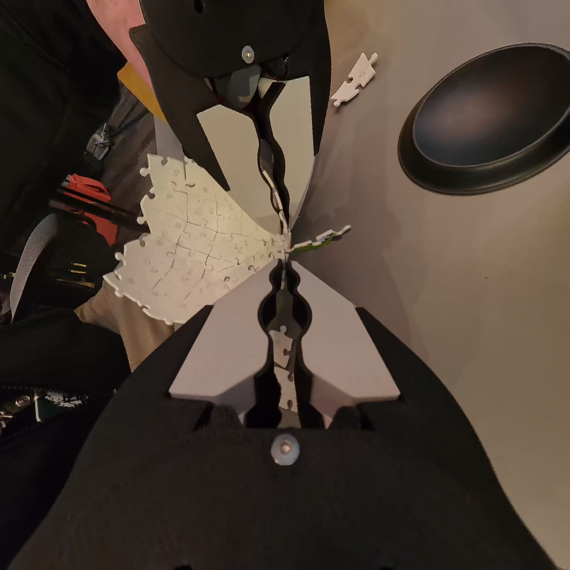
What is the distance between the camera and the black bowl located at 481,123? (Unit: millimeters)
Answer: 136 mm
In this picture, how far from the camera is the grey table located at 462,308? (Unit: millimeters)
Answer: 135 mm
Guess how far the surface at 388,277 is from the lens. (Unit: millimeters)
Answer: 160 mm
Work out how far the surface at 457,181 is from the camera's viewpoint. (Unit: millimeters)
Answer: 142 mm
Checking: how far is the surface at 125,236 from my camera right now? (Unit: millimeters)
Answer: 1966 mm
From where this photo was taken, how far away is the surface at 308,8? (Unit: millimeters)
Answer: 108 mm
